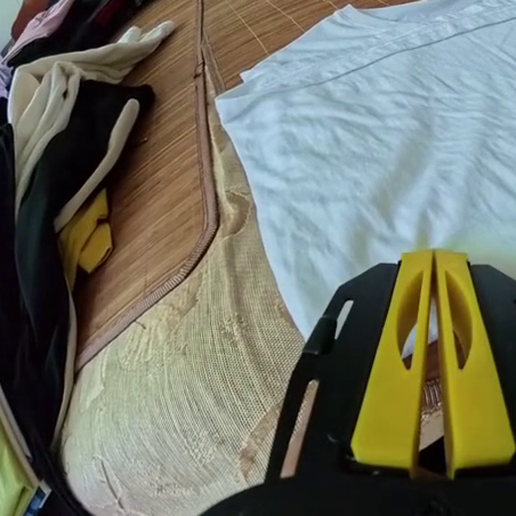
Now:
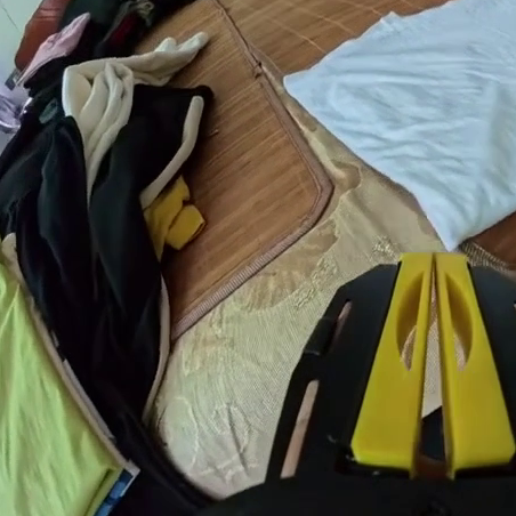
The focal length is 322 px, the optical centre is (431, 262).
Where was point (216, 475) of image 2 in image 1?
[107, 510]
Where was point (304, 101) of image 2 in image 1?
[226, 111]
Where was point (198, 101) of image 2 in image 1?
[132, 105]
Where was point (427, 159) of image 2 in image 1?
[302, 209]
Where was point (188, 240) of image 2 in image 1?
[97, 264]
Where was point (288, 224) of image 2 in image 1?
[171, 266]
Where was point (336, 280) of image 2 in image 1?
[181, 356]
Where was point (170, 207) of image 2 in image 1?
[85, 226]
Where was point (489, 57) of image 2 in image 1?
[436, 65]
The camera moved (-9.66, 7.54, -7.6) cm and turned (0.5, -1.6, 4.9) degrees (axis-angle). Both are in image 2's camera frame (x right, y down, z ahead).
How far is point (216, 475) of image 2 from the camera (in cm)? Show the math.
Same point in image 1: (107, 510)
Lens distortion: too large to triangulate
Estimated depth ≈ 24.0 cm
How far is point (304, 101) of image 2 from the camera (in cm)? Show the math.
Same point in image 1: (226, 111)
Lens distortion: too large to triangulate
Estimated depth ≈ 45.2 cm
